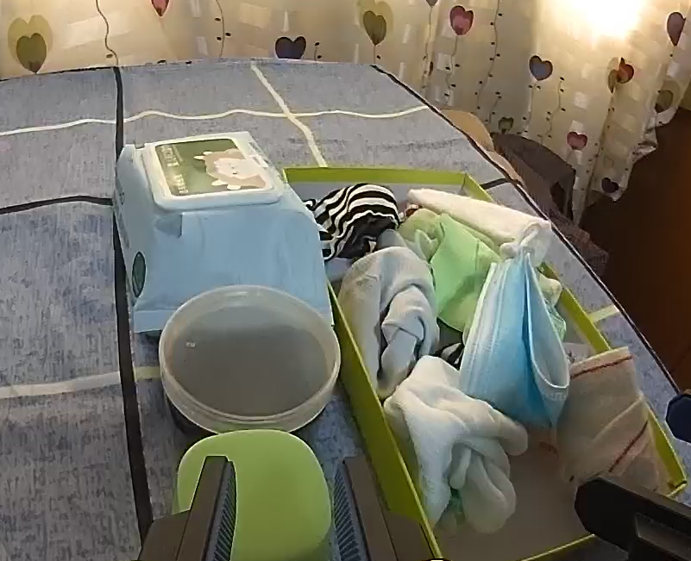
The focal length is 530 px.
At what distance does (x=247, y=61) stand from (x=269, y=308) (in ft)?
1.643

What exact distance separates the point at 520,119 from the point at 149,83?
2.365 ft

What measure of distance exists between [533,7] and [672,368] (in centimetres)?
75.4

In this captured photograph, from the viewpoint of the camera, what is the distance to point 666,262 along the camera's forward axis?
95.0 centimetres

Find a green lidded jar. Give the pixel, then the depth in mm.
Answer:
[262,520], 147 mm

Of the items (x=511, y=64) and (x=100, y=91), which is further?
(x=511, y=64)

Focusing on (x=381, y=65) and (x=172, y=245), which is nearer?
(x=172, y=245)

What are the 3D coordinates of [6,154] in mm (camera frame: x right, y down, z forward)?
(-288, -119, 385)

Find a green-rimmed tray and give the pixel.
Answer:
[661, 442]

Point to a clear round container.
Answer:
[249, 364]

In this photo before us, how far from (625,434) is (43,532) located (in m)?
0.256

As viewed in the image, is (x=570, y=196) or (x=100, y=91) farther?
(x=570, y=196)

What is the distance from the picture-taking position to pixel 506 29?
839 millimetres

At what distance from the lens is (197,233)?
23.5 centimetres

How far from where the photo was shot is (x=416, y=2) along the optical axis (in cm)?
69.1

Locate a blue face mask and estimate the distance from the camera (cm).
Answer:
(512,347), 22.3 cm

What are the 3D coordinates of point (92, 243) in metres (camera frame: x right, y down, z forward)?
(-0.159, -0.026, 0.309)

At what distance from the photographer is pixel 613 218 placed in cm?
104.9

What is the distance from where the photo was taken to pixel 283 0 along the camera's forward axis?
644 mm

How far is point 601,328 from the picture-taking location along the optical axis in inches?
13.45

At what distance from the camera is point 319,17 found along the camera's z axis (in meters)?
0.693
